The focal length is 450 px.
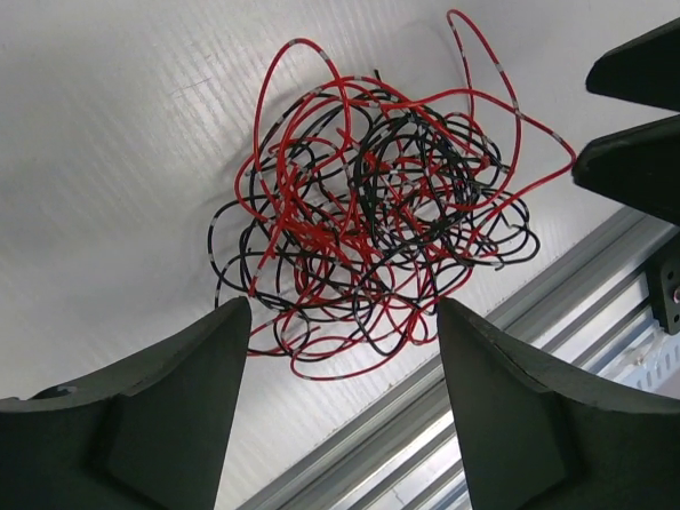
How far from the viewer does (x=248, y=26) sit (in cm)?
16.1

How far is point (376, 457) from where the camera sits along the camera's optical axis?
24.5 centimetres

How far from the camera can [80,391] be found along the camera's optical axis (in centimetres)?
7.4

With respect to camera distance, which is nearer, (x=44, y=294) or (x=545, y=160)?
(x=44, y=294)

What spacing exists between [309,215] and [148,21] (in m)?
0.086

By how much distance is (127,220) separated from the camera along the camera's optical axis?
162mm

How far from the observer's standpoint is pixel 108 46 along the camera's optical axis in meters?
0.146

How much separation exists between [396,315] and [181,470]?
146 mm

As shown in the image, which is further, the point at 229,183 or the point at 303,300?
the point at 303,300

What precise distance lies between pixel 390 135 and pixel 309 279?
70 millimetres

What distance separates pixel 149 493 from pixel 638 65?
0.169 metres

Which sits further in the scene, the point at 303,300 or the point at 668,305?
the point at 668,305

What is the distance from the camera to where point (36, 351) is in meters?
0.161

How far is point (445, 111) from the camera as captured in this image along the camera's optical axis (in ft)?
0.664

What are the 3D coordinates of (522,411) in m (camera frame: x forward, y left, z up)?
(0.077, -0.032, -0.027)

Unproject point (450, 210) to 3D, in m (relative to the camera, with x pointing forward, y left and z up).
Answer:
(0.206, -0.051, 0.020)

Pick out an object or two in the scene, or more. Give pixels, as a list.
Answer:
- cables (368, 238)

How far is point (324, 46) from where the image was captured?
0.173 m
